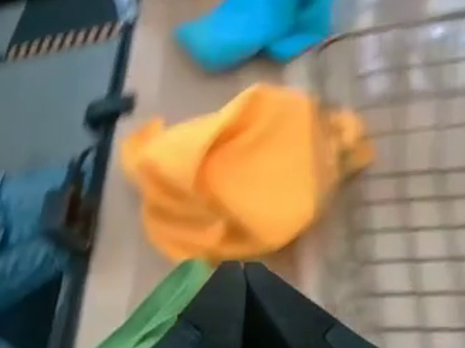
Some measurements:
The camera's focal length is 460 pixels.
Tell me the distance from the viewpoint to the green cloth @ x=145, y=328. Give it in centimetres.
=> Close to 30.5 centimetres.
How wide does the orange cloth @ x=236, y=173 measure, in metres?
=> 0.112 metres
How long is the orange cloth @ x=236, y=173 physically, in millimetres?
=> About 190 millimetres, I think.
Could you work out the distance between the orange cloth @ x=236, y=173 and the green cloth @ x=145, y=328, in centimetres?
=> ~12.8 centimetres
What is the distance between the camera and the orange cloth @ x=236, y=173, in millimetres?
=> That's 340 millimetres.
